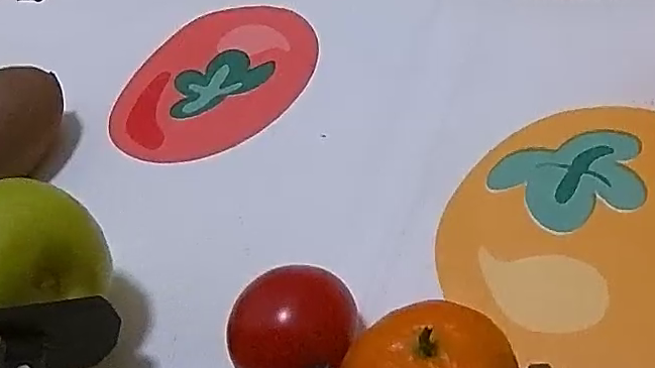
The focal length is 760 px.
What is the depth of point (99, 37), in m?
0.301
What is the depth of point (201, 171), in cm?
23.8
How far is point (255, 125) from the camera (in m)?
0.248
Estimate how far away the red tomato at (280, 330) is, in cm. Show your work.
Actual size ≈ 3.3 cm
Edge pixels: (229, 359), (350, 292)
Apparent size = √((350 - 229)² + (359 - 292)²) = 138 px
Distance from the camera = focal length · actual size / apparent size = 760 · 3.3 / 138 = 18.2 cm
